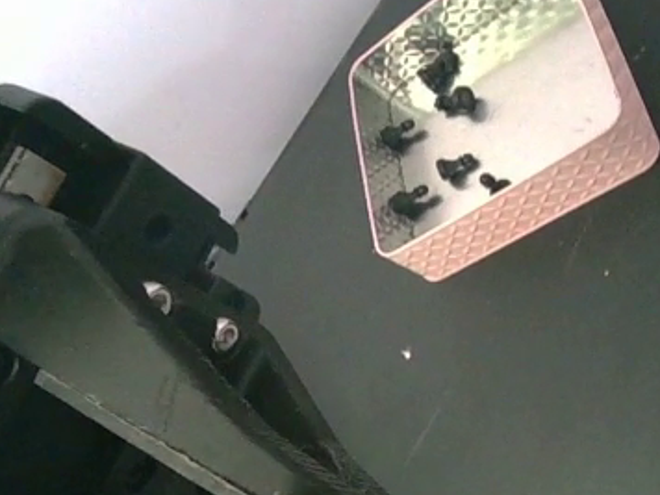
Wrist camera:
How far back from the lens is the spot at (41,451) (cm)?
13.2 centimetres.
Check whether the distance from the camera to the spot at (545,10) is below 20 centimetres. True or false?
false
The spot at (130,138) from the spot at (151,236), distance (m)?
I get 0.543 metres.
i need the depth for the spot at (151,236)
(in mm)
Somewhere near 159 millimetres.
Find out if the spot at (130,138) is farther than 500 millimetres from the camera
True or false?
true
